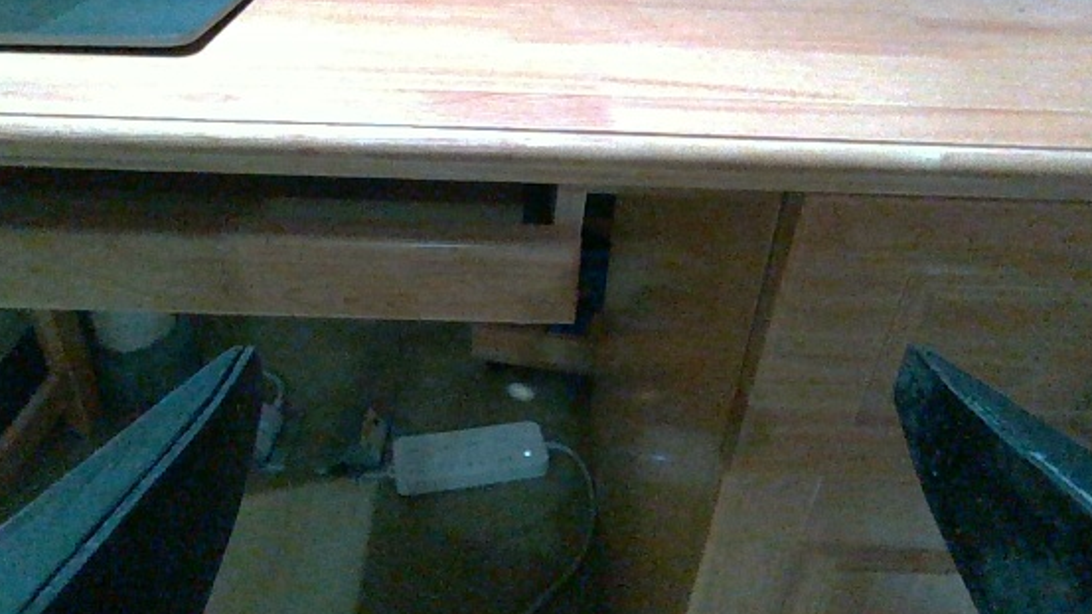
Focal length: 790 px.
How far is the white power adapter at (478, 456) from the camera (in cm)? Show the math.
Real size ~ 20.7 cm
Opposite edges: (393, 468), (545, 448)
Apparent size = sqrt((545 - 393)**2 + (468 - 448)**2) = 153 px
Depth = focal length * real size / apparent size = 790 * 20.7 / 153 = 106.9 cm
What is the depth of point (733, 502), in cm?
45.6
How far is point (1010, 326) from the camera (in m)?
0.38
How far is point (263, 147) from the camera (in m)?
0.33
